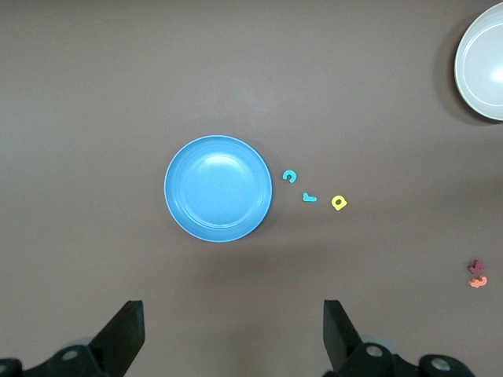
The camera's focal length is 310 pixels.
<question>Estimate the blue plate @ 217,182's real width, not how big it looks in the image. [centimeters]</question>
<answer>19.9 centimeters</answer>
